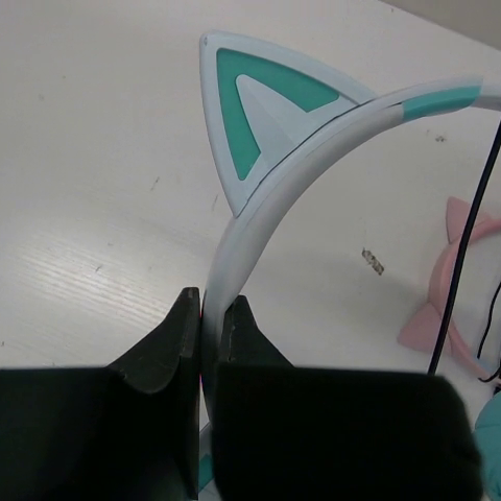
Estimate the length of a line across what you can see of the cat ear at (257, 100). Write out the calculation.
True size ~ 4.0 cm
Opposite edges: (202, 37), (296, 146)
Size in the image = sqrt((296 - 202)**2 + (146 - 37)**2) = 144 px
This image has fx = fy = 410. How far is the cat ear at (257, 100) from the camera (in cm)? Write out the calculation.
Distance from the camera = focal length * true size / size in the image = 410 * 4.0 / 144 = 11.4 cm
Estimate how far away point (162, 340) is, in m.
0.096
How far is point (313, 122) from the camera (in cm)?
11.7
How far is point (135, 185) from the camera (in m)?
0.418
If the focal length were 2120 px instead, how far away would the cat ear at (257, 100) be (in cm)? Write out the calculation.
Distance from the camera = focal length * true size / size in the image = 2120 * 4.0 / 144 = 58.9 cm
